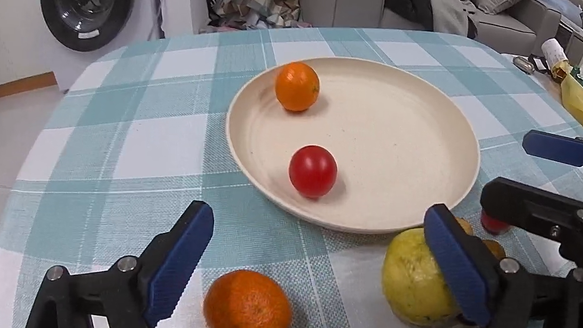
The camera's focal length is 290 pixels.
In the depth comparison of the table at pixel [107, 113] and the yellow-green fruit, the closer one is the yellow-green fruit.
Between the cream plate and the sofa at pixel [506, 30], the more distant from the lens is the sofa.
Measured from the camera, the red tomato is 6.6 inches away.
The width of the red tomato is 1.2 inches.
